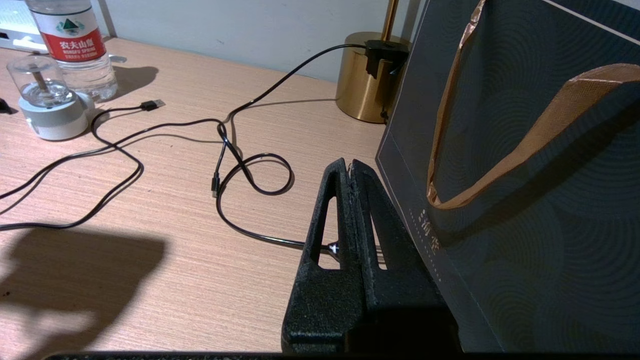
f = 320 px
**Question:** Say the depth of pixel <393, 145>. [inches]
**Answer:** Maybe 15.3 in.

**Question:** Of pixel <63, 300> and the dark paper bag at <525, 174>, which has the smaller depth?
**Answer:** The dark paper bag at <525, 174> sits closer.

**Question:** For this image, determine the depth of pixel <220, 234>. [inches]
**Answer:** 12.9 in.

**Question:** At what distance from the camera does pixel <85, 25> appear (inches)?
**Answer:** That's 15.9 in.

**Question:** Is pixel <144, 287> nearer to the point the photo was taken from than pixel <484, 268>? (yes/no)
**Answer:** no

